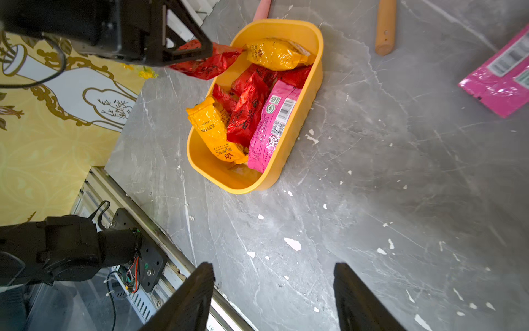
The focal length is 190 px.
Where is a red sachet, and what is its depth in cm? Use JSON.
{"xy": [245, 120], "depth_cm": 27.0}
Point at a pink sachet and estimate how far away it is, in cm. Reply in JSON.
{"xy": [283, 97], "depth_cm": 26.4}
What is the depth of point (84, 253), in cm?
29.2
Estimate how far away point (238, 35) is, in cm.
30.9
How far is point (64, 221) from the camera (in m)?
0.299
